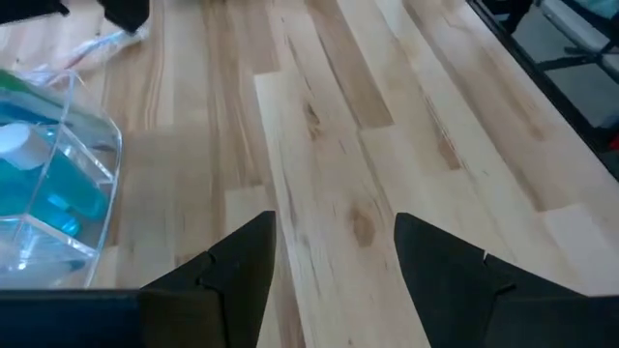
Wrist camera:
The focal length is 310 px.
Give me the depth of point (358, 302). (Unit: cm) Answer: 23 cm.
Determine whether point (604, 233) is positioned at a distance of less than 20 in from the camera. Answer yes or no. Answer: Yes
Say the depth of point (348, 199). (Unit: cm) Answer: 28 cm, roughly.
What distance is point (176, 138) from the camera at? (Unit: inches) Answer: Roughly 12 in.
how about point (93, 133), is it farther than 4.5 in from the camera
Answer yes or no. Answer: Yes
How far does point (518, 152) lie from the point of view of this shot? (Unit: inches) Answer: I'd say 12 in.
